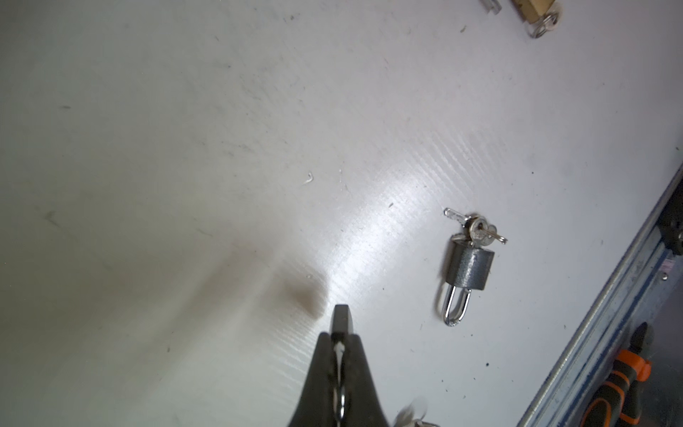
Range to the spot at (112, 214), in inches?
4.1 in
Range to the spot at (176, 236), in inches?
4.4 in
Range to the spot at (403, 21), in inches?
5.2 in
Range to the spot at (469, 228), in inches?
6.7 in
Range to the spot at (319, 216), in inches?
5.3 in
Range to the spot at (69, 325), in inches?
4.1 in
